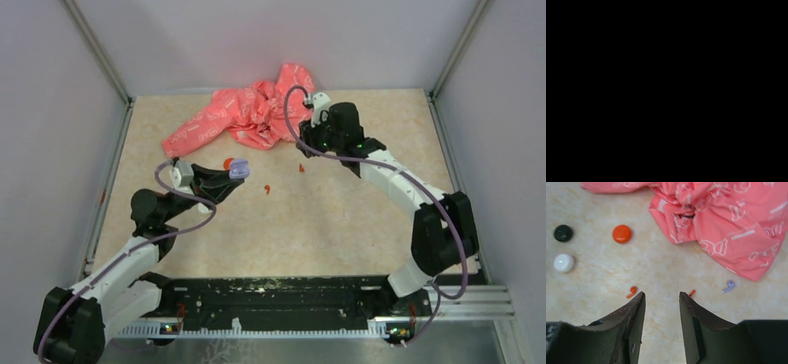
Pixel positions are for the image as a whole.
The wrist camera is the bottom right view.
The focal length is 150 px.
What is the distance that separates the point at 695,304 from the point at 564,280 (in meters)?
0.40

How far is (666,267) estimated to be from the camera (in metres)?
0.35

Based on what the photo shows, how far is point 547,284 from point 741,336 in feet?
1.57

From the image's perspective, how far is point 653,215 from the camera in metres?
0.38

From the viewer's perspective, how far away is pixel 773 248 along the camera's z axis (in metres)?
0.27

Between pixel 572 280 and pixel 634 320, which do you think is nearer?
pixel 634 320

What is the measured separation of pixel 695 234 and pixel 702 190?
0.09m

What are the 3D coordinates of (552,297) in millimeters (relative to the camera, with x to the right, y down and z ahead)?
(-290, 59, 372)

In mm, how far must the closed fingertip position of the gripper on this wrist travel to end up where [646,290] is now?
205

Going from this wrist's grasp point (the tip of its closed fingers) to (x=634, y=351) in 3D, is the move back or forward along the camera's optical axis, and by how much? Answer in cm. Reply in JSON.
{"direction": "back", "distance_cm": 5.7}

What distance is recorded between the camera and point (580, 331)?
0.127 feet

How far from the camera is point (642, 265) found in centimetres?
36.3

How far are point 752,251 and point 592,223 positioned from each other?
40.6 cm

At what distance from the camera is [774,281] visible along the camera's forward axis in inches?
12.56

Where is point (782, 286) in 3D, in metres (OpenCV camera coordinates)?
(0.249, 0.025, 0.315)

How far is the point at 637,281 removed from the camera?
35.6 cm

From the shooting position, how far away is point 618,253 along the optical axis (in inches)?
14.93

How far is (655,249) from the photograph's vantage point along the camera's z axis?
36.9 centimetres

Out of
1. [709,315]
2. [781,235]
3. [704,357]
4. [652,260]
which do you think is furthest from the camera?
[652,260]

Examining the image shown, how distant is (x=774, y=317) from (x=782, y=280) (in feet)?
0.27

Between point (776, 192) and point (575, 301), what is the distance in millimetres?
485

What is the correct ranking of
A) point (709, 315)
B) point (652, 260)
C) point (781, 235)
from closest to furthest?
point (709, 315) < point (781, 235) < point (652, 260)

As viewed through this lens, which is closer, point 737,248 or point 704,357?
point 704,357

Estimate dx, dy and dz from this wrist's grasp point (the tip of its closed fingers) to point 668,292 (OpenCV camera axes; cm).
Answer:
(0.8, 2.2, 19.1)

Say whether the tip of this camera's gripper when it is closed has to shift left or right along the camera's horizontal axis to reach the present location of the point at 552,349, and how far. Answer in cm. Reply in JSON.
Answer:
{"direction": "left", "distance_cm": 2.0}

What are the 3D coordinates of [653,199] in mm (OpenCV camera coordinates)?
(-35, -199, 396)

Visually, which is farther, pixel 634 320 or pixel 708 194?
pixel 708 194
